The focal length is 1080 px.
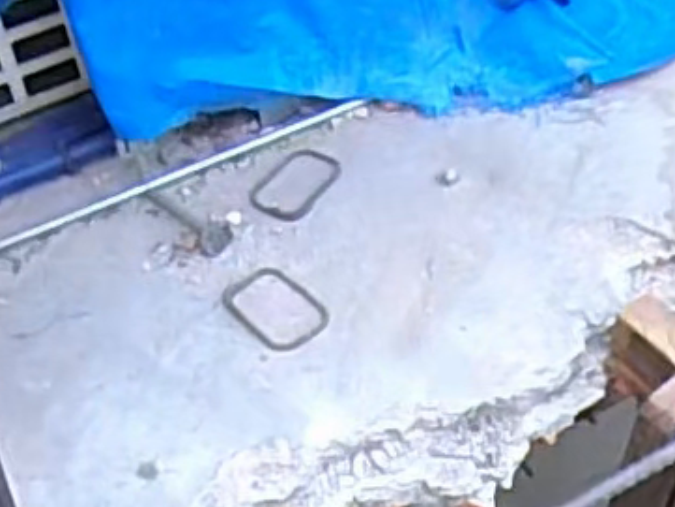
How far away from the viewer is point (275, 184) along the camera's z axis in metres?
1.437

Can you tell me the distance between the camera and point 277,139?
1.505 meters

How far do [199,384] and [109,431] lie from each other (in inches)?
4.41

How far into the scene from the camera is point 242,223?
1381 mm

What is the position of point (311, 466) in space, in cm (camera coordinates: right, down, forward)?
(-2.8, 23.1, 116.3)

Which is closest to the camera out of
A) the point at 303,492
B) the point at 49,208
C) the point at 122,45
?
the point at 303,492

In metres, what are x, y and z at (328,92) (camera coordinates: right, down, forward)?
(-0.013, -0.223, 1.506)

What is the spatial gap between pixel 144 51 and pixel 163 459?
49.5 centimetres

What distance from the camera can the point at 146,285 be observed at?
133.2 centimetres

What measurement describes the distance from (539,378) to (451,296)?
152 mm

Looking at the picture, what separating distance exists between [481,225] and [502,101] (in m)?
0.228

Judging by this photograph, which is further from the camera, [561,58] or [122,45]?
[561,58]

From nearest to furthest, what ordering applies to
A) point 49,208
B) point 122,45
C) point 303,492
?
point 303,492
point 122,45
point 49,208

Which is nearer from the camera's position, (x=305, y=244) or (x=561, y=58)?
(x=305, y=244)

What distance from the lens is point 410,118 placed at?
1.504m

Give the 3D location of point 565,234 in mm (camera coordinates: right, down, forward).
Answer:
(287, -23, 1351)

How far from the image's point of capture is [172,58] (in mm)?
1354

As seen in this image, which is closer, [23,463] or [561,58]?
[23,463]

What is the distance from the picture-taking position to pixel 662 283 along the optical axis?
1.313 meters

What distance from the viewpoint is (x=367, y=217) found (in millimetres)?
1384

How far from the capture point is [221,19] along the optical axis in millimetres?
1366

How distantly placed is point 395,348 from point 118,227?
0.411 m

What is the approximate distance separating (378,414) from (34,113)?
70.7 centimetres
